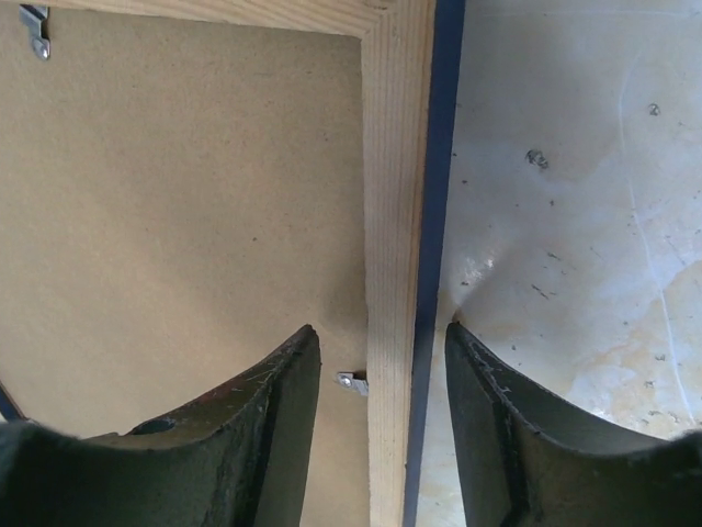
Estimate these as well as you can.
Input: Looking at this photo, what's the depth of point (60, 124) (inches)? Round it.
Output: Roughly 7 inches.
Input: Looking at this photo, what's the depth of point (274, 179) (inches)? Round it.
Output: Roughly 5 inches.
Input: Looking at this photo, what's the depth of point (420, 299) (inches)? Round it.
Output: Roughly 5 inches.
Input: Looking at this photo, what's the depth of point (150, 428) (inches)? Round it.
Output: Roughly 3 inches.
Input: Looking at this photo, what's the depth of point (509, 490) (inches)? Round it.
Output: Roughly 3 inches.
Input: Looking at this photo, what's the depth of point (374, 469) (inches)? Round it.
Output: Roughly 7 inches.
